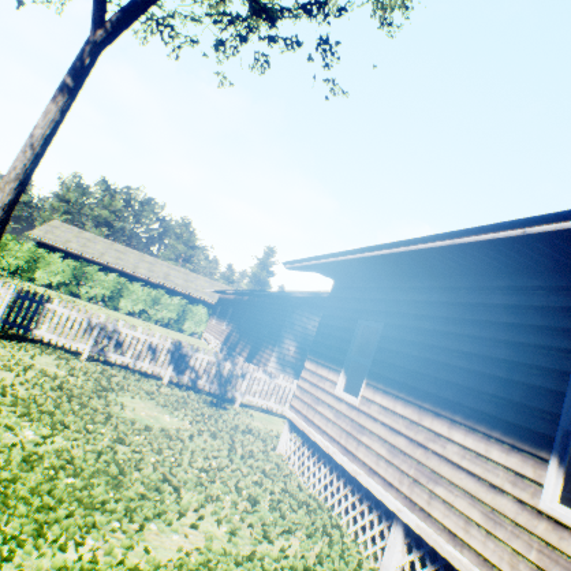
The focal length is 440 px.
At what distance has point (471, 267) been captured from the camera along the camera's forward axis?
602 cm

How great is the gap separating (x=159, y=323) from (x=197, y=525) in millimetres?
34795

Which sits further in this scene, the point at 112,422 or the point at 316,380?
the point at 316,380

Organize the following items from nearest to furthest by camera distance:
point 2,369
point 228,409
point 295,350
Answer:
point 2,369 → point 228,409 → point 295,350

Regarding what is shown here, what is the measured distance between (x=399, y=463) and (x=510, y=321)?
8.70ft

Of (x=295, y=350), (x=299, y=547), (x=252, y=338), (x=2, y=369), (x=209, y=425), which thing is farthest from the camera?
(x=252, y=338)

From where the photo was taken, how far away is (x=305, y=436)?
9729 mm

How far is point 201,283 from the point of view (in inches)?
1800

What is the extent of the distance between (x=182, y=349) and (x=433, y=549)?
1042cm

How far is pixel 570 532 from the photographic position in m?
3.90

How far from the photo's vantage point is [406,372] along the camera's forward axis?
23.1 feet

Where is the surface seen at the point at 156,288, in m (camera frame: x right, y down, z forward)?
(-11.91, 0.29, 41.96)

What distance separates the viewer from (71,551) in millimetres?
4492

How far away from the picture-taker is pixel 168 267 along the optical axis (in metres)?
46.0

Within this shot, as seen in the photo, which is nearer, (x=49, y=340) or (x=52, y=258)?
(x=49, y=340)

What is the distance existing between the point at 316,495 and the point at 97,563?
4.78 metres

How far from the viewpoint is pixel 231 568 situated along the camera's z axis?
5.00 m

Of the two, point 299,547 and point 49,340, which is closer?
point 299,547

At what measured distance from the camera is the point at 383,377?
24.9ft

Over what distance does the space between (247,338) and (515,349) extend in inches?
782

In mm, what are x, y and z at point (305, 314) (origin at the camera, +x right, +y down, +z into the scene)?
(961, 1321, 19804)

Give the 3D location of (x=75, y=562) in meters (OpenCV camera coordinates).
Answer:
(-1.90, 2.53, 4.27)

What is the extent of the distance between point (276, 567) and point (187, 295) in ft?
127
